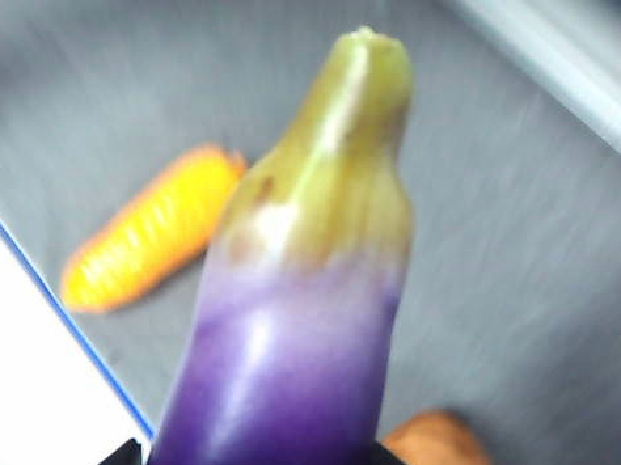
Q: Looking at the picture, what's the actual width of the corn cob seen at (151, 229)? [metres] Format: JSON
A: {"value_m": 0.051}
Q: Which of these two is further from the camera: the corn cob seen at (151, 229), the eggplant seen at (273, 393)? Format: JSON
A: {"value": "corn cob"}
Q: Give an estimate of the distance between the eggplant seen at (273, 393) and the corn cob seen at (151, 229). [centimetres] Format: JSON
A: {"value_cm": 26.9}
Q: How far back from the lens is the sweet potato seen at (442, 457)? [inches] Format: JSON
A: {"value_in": 11.7}
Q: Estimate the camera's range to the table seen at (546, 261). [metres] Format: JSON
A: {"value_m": 0.334}
